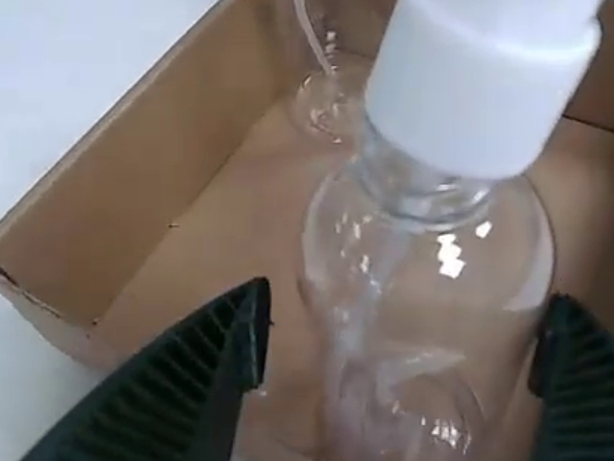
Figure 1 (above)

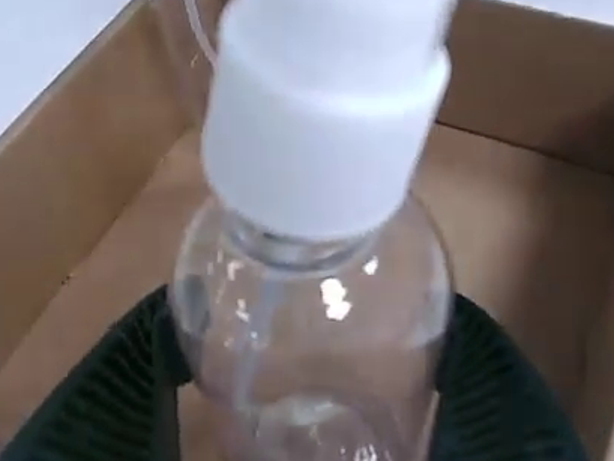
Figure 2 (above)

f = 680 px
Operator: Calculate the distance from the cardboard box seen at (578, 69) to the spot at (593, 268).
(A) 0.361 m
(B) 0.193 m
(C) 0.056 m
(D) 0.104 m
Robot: C
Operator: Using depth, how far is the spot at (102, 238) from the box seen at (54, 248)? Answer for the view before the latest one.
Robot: 0.017 m
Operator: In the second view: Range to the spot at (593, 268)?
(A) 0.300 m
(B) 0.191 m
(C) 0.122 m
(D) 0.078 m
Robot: B
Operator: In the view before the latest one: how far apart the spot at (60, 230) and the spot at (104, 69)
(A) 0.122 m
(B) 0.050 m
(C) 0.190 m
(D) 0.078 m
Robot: A
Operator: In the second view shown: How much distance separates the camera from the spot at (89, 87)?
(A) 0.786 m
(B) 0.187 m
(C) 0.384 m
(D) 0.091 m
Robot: B
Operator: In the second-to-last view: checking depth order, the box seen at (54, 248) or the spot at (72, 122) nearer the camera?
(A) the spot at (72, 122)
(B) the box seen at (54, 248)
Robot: B
